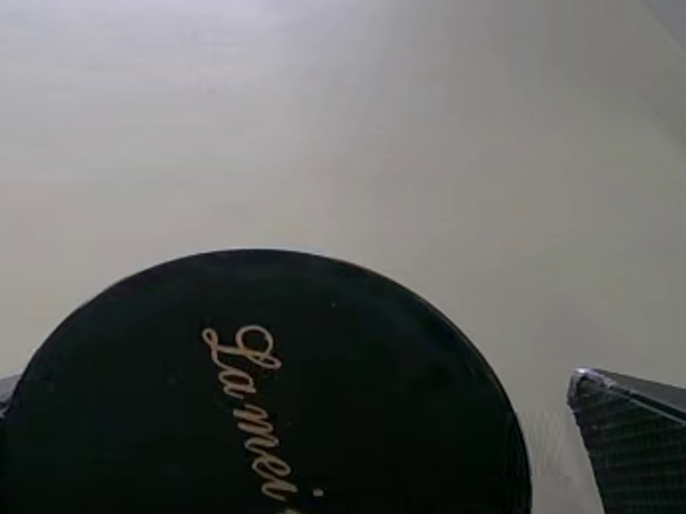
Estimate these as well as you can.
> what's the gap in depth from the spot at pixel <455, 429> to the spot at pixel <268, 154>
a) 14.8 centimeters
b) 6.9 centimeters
b
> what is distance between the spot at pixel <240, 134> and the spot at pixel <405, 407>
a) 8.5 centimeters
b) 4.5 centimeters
a
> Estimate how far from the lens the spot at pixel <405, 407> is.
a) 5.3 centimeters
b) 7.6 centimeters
b
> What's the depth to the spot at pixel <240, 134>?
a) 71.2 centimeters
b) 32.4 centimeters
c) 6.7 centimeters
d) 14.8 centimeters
d
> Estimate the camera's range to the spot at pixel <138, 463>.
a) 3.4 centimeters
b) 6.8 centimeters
b
